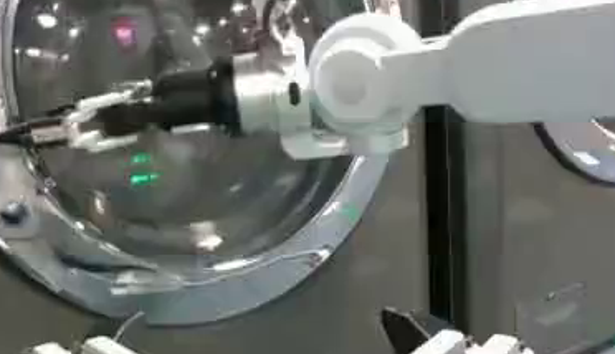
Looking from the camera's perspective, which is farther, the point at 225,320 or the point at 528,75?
the point at 225,320

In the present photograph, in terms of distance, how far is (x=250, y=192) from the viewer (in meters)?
0.646

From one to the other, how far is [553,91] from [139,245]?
0.396m

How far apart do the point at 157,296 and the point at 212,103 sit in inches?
9.04

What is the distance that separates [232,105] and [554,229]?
2.211ft

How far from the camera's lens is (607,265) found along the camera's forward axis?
0.997 m

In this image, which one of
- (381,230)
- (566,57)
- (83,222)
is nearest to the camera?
(566,57)

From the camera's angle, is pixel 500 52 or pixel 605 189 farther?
pixel 605 189

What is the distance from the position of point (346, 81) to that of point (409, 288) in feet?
1.569

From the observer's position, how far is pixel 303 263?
0.637 m

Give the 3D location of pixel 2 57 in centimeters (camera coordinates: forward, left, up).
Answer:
(43.5, 25.9, 10.2)

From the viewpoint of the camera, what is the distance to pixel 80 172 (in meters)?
0.535

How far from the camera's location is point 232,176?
634mm

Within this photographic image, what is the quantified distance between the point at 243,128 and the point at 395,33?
0.438 ft

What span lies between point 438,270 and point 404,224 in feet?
0.397

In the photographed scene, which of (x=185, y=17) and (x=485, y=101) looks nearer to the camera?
(x=485, y=101)

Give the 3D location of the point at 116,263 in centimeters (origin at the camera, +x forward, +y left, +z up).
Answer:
(51.3, 18.8, -8.5)

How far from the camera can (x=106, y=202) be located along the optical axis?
1.817 feet

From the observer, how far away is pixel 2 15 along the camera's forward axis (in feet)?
1.413

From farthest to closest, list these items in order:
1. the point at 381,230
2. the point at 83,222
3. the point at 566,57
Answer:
the point at 381,230, the point at 83,222, the point at 566,57

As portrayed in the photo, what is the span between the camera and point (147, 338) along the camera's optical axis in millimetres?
596

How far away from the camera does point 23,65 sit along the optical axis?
0.482 m

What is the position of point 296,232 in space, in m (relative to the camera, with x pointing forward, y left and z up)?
(0.632, 0.015, -0.064)
